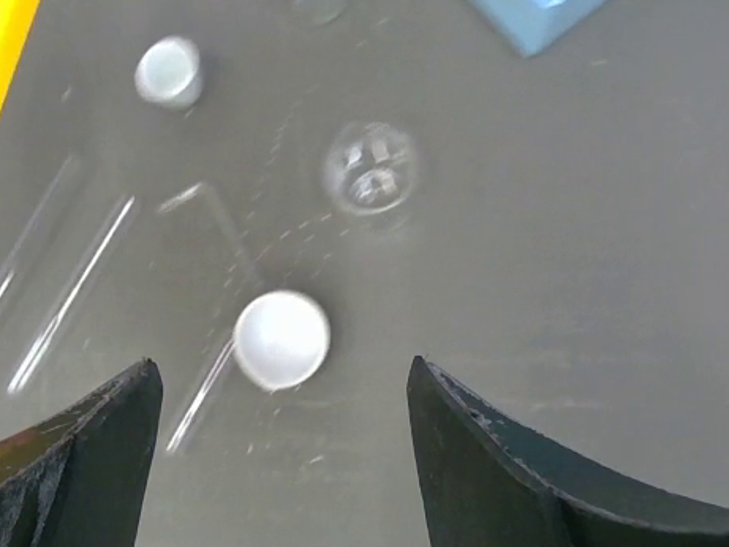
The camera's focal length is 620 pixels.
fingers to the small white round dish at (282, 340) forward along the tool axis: 6.8in
